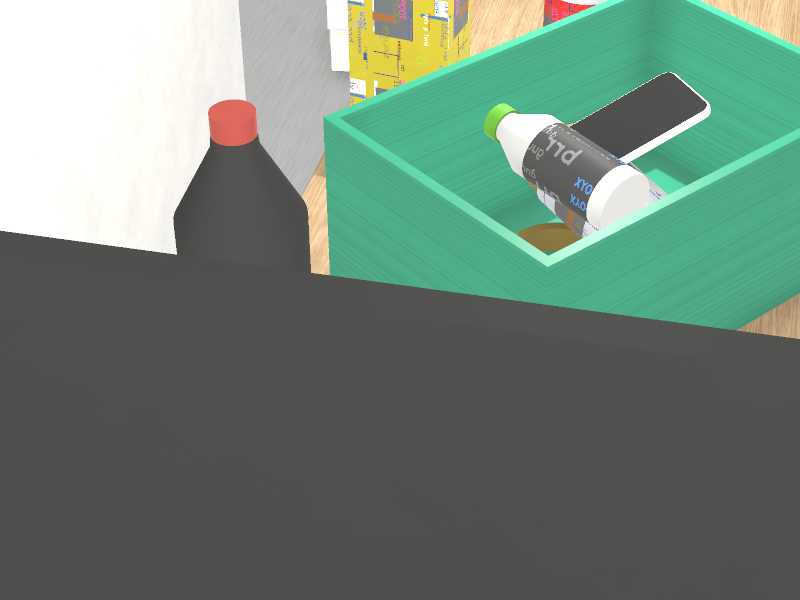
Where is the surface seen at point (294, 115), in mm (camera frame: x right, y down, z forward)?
(-185, -323, 2749)

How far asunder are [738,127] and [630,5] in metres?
0.147

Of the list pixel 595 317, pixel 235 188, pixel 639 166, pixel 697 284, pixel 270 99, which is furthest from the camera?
pixel 270 99

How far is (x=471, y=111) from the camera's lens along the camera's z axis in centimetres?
134.2

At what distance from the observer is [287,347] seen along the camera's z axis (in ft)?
2.147

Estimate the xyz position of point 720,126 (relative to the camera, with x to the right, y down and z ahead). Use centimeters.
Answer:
(29.2, -15.8, 143.0)

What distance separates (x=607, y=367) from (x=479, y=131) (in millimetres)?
760

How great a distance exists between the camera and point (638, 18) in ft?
4.685

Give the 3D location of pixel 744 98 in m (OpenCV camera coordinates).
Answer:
(0.306, -0.179, 1.392)

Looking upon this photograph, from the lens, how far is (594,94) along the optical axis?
4.725 feet

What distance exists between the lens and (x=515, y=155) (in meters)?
1.246

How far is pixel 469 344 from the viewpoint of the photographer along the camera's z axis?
631 mm

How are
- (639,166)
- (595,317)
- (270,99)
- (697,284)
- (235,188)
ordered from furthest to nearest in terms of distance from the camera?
(270,99) > (639,166) > (697,284) > (235,188) > (595,317)

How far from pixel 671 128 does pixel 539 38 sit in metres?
0.155

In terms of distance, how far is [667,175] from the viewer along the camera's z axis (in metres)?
1.480

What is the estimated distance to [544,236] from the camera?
54.09 inches

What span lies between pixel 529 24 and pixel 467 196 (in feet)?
1.327

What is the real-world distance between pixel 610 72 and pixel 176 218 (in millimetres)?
563

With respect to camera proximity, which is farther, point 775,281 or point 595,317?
point 775,281

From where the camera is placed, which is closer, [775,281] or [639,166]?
[775,281]

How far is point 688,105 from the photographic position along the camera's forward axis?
4.215ft

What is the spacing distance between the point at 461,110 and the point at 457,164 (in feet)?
0.174
